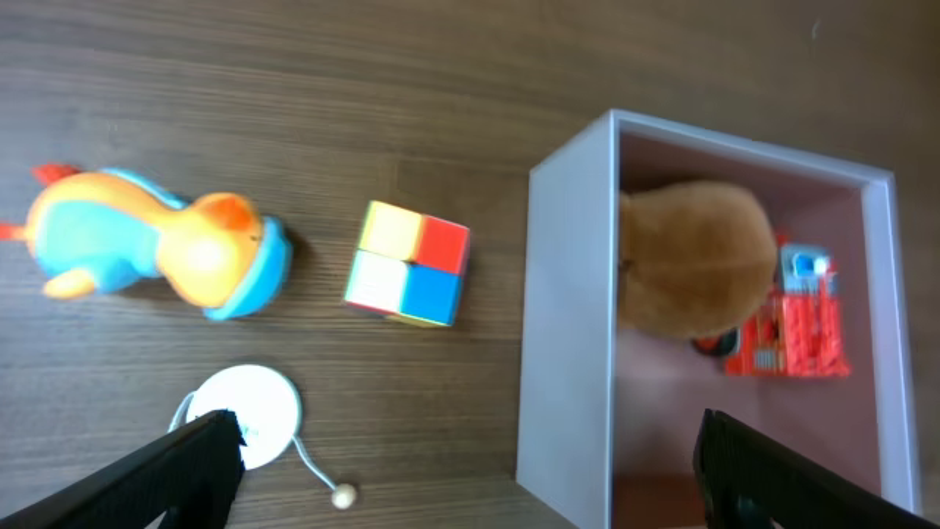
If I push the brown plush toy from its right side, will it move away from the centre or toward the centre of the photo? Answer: toward the centre
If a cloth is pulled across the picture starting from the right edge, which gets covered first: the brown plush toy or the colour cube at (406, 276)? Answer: the brown plush toy
